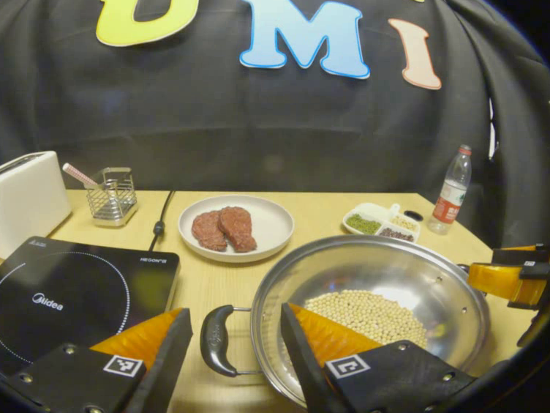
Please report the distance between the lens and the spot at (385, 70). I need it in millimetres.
It's 544 millimetres away.
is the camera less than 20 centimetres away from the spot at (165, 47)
no
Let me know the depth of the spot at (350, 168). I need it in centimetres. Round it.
About 67 centimetres from the camera.
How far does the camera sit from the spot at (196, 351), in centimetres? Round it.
The camera is 20 centimetres from the spot at (196, 351).
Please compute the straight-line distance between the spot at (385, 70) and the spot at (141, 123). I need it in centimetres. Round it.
Best guess: 74 centimetres.
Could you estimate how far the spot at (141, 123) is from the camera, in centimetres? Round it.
Approximately 51 centimetres.
